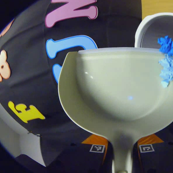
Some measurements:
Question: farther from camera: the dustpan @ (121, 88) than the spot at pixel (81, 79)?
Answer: no

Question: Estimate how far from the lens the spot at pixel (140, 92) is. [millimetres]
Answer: 108 millimetres.

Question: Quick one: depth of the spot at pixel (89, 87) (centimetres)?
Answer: Roughly 13.4 centimetres.

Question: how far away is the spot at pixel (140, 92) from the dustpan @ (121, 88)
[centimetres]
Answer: Somewhere around 2.6 centimetres.

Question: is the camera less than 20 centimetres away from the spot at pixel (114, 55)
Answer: yes

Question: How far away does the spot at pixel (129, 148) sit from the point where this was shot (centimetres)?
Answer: Its depth is about 7.2 centimetres.

